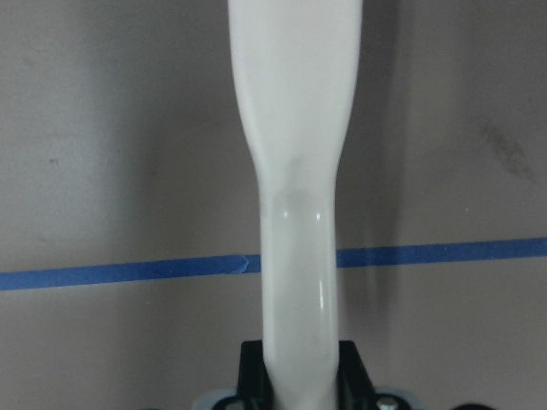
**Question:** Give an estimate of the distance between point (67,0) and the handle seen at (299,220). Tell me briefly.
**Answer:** Around 143 millimeters, point to point.

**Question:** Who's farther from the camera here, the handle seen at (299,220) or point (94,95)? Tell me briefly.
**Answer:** Point (94,95) sits farther back.

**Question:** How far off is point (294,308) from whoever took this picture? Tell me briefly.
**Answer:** It's 138 millimeters away.

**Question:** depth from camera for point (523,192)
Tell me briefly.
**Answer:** Its depth is about 215 millimeters.

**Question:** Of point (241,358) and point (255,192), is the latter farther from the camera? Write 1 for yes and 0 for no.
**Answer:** 1

